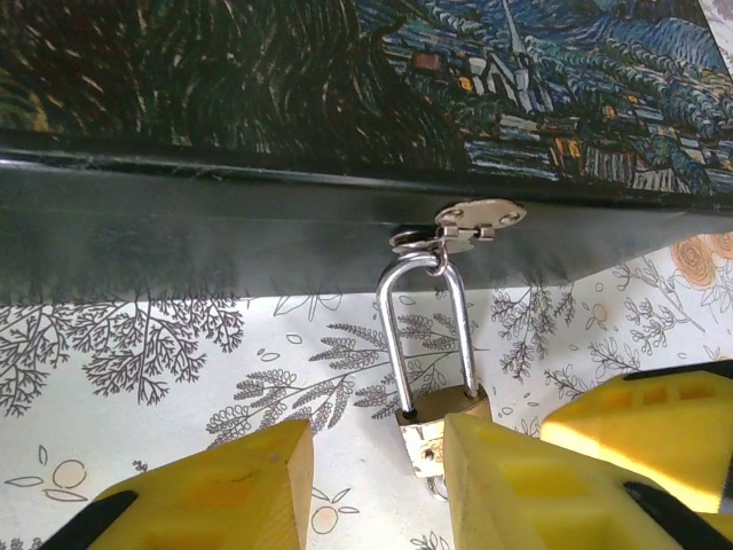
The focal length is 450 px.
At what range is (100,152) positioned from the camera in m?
0.065

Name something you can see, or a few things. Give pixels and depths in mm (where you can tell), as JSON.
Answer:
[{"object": "hasp", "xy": [475, 217], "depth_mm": 101}, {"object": "small brass padlock", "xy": [441, 427]}]

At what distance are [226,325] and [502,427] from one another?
97 millimetres

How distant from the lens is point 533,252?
0.146 meters

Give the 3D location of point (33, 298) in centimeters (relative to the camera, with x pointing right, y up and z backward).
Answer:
(-9.3, -0.6, -12.2)

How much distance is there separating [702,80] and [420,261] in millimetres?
118

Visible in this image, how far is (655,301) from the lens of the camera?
9.37 inches

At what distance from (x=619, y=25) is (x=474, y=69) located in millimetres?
68

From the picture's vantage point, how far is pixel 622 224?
0.125 metres

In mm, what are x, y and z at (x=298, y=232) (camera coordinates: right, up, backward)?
(-17, 10, -106)

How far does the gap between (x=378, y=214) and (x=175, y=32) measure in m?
0.049

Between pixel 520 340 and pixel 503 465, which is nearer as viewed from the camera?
pixel 503 465

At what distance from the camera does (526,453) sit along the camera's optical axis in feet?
0.237

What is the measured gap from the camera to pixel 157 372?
0.439 feet

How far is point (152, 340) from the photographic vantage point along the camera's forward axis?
0.136 metres

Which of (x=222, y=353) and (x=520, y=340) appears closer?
(x=222, y=353)

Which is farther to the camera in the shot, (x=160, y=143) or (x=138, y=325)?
(x=138, y=325)

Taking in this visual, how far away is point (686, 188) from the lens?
0.122 metres
